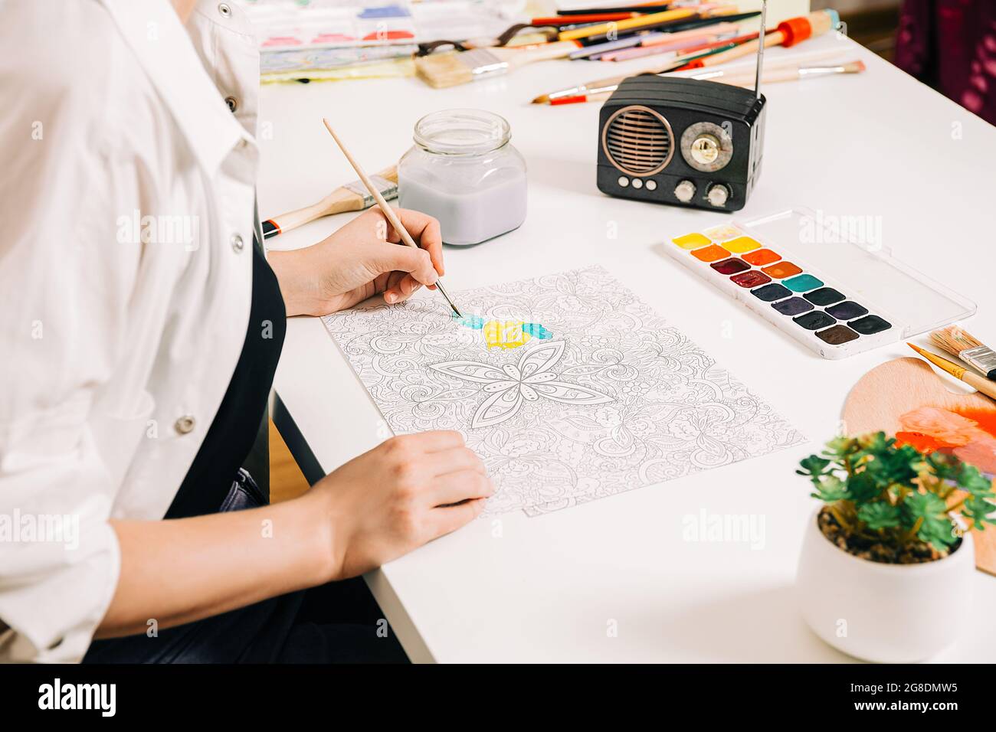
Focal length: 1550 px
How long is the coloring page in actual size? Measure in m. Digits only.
0.326
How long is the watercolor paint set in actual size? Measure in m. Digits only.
0.224
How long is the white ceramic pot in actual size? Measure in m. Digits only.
0.088
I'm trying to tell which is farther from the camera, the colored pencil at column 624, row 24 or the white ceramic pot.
colored pencil
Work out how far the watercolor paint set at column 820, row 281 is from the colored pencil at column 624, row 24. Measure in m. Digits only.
0.525
